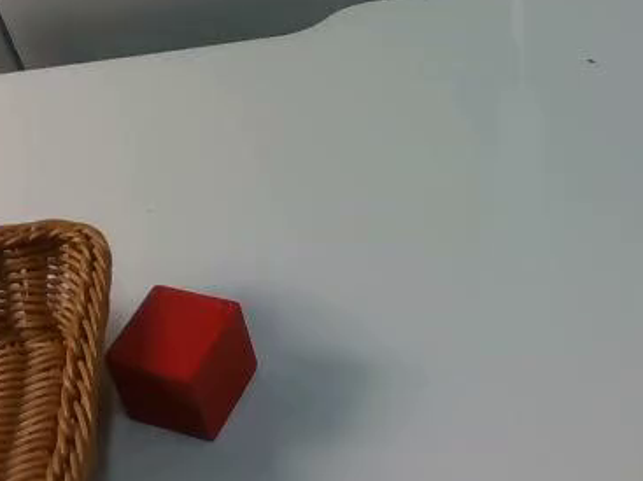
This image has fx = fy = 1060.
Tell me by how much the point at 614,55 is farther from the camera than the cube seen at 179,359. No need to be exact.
It's 20 centimetres deeper.
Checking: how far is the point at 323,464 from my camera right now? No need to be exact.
50 centimetres or so.
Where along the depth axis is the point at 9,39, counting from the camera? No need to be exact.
The depth is 86 centimetres.
